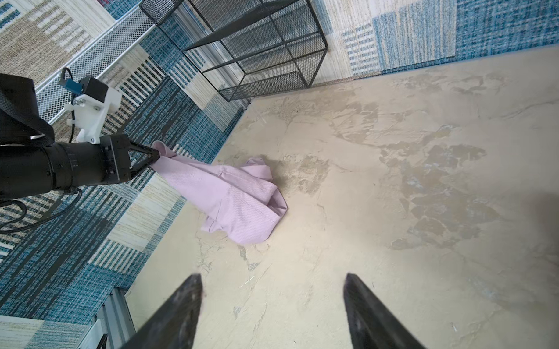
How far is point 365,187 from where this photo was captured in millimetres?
344

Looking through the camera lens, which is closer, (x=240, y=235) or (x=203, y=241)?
(x=240, y=235)

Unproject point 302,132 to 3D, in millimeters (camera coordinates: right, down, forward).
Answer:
(57, -96, 506)

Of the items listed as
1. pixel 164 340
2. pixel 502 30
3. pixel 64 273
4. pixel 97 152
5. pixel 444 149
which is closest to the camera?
pixel 164 340

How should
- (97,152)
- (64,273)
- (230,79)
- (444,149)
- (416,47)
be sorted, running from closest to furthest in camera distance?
1. (97,152)
2. (444,149)
3. (416,47)
4. (64,273)
5. (230,79)

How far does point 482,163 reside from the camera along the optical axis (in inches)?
10.87

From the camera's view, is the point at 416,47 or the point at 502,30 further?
the point at 416,47

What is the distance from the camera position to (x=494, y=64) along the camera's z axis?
0.34 m

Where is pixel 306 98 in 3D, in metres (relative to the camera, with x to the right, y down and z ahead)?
(0.075, -0.202, 0.580)

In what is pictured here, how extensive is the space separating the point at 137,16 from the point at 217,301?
65.9cm

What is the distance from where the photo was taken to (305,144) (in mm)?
479

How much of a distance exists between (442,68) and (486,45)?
0.07 m

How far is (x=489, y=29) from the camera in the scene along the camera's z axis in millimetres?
350

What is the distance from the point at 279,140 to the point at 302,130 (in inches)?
2.60

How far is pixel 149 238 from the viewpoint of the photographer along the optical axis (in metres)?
0.65

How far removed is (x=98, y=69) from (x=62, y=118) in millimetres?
139

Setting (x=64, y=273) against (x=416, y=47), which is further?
(x=64, y=273)

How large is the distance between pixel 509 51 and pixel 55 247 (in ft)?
3.38

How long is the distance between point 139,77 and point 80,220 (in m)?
0.40

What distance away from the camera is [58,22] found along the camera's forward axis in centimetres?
44.8

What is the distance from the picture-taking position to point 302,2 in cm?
43.7

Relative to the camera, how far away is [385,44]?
1.443ft

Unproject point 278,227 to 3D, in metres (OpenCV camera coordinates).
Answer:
(-0.002, 0.094, 0.395)
